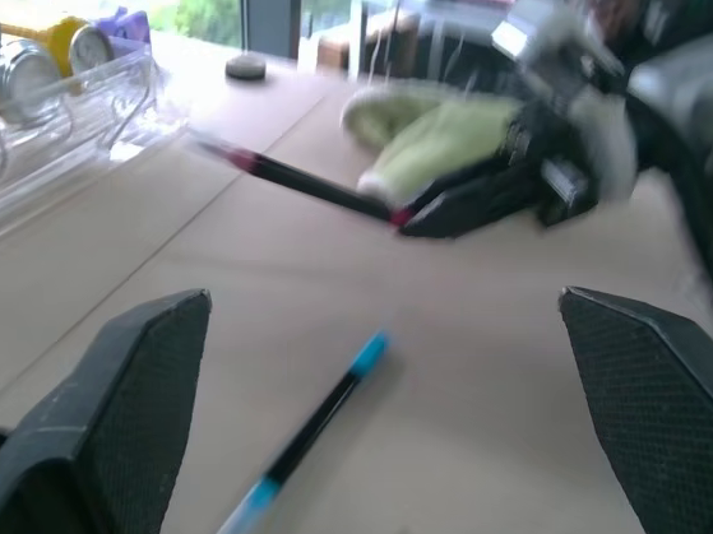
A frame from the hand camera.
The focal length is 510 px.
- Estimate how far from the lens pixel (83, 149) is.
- 39.9 centimetres.
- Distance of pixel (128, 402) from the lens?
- 6.3 centimetres.
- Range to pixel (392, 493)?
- 21.9 centimetres.
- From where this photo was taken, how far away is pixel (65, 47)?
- 36.9 centimetres.
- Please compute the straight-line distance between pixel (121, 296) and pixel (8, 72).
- 16.5 centimetres.
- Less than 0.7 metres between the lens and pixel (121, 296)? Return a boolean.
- True
